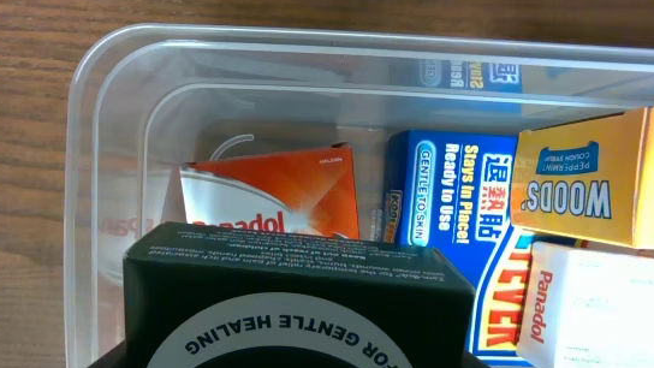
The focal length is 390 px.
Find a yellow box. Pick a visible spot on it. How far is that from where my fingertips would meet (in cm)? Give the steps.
Where the fingertips would meet: at (270, 353), depth ≈ 9.5 cm
Yellow box: at (586, 161), depth ≈ 13.0 cm
Forward = object depth − fingertip depth = 13.0 − 9.5 = 3.5 cm
Right of the fingertips ≈ 10.6 cm
Down from the fingertips ≈ -5.2 cm
Total distance = √(forward² + right² + down²) = √(3.5² + 10.6² + (-5.2)²) = 12.3 cm
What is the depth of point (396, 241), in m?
0.172
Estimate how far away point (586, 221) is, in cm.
13.0
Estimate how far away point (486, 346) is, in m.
0.174
